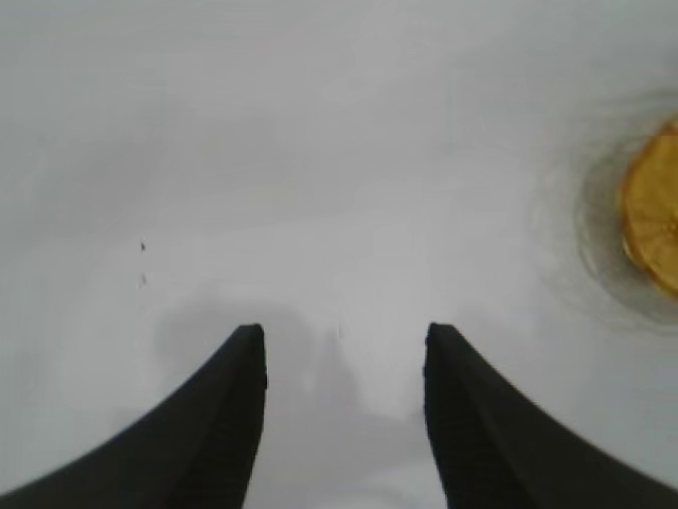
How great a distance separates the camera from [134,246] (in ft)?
1.033

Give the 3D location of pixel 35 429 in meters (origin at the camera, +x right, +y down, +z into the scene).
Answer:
(-0.166, 0.101, 0.295)

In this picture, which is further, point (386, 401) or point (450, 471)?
point (386, 401)

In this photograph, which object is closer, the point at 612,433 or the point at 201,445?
the point at 201,445

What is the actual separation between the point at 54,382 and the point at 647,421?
0.323m

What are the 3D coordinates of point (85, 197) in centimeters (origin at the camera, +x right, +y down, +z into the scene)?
(-15.1, -2.5, 32.0)

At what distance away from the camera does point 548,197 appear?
325 millimetres

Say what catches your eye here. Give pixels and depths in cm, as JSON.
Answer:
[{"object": "basket", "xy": [648, 218], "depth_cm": 29.4}]

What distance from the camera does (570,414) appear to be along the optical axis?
0.301 meters

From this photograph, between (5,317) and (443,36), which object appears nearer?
(5,317)

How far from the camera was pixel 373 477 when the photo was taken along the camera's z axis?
293mm

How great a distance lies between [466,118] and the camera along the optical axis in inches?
13.13

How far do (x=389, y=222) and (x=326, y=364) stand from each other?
0.089 m

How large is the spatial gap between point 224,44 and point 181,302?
16.0 centimetres

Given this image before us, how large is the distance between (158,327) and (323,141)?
14.3 centimetres

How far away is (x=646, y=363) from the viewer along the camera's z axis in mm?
307

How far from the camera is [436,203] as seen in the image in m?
0.323

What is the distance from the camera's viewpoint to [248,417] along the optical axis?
0.344 ft
